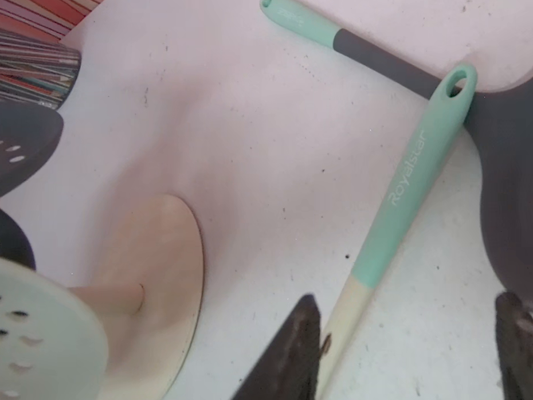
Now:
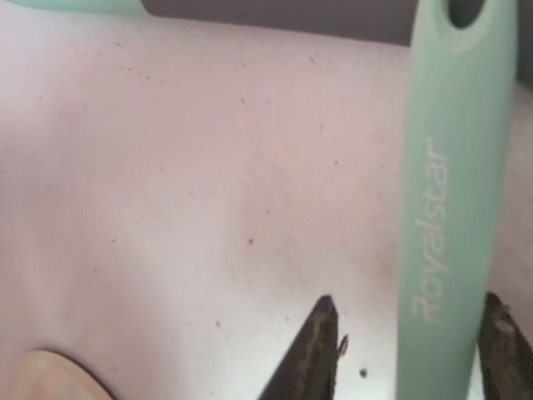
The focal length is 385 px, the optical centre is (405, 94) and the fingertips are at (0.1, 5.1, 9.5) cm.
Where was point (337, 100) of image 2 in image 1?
[394, 117]
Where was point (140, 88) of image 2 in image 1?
[307, 79]
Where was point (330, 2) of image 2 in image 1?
[410, 73]
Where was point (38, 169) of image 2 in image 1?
[230, 98]
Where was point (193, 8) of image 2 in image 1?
[353, 53]
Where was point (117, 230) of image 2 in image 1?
[255, 143]
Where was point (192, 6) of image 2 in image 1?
[353, 52]
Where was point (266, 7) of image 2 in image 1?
[384, 65]
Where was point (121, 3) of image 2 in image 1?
[322, 39]
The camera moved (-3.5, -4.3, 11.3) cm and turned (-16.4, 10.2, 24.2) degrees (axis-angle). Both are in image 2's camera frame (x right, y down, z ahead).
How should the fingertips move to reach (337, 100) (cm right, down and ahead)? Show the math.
Match in image 1: (394, 117)
Lens distortion: small
Without the rotation = (394, 117) rotated by (16.4, -10.2, -24.2) degrees = (312, 25)
Disparity in y = 25 - 100 = -75 px
Pixels from centre = 25 - 94 = -69 px
Depth = (focal length * move down - pixels from centre * move ahead) / disparity = (385 * (-4.3) - (-69) * 11.3) / (-75) = (-1655.5 - (-779.7)) / (-75) = -875.8 / (-75) = 11.7 cm
Right of the camera = (x - centre x) * depth / focal length = (337 - 405) * 11.7 / 385 = -2.1 cm
Down from the camera = (y - centre y) * depth / focal length = (100 - 94) * 11.7 / 385 = 0.2 cm
From the fingertips = (right, down, depth) - fingertips = (-2.1, 0.2, 11.7) - (0.1, 5.1, 9.5) = (-2.2, -4.9, 2.2) cm
Between the fingers? no
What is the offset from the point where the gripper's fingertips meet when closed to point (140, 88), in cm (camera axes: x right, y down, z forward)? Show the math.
Match in image 1: (307, 79)
Lens distortion: small
Without the rotation = (307, 79) rotated by (16.4, -10.2, -24.2) degrees = (204, 25)
Disparity in x = 204 - 140 = 64 px
Pixels from centre = 204 - 405 = -201 px
Depth = (focal length * move right - pixels from centre * move ahead) / disparity = (385 * (-3.5) - (-201) * 11.3) / 64 = (-1347.5 - (-2271.3)) / 64 = 923.8 / 64 = 14.4 cm
Right of the camera = (x - centre x) * depth / focal length = (140 - 405) * 14.4 / 385 = -9.9 cm
Down from the camera = (y - centre y) * depth / focal length = (88 - 94) * 14.4 / 385 = -0.2 cm
From the fingertips = (right, down, depth) - fingertips = (-9.9, -0.2, 14.4) - (0.1, 5.1, 9.5) = (-10.0, -5.3, 4.9) cm
Between the fingers? no
